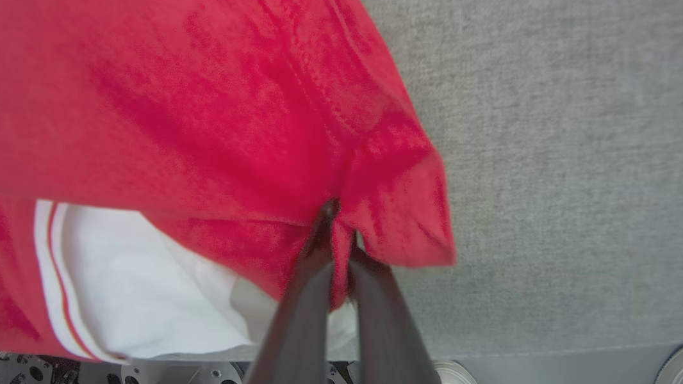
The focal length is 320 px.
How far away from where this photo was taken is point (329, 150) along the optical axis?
0.093 metres

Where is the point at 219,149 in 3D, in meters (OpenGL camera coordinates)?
(-0.037, 0.013, -0.092)

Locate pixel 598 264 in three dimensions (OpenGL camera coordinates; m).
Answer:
(0.089, -0.025, -0.111)

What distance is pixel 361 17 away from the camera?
0.082 metres

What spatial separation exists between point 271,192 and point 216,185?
0.055 ft

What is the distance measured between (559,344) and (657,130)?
83 millimetres

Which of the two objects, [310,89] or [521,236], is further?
[521,236]

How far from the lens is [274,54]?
0.282 ft

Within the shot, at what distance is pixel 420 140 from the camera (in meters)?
0.090

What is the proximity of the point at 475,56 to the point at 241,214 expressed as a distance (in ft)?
0.284

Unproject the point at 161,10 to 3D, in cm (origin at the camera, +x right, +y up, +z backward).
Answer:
(-5.1, 5.1, -8.3)

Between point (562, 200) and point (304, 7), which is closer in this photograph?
point (304, 7)

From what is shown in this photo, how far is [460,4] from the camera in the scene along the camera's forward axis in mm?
93

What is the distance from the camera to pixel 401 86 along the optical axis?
86 mm

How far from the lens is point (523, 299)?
11.7 cm

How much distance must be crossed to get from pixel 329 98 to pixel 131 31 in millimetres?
60

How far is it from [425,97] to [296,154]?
4.5 cm

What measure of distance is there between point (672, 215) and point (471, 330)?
77 millimetres

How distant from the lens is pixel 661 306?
11.3 centimetres

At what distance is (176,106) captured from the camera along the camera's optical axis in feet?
0.294
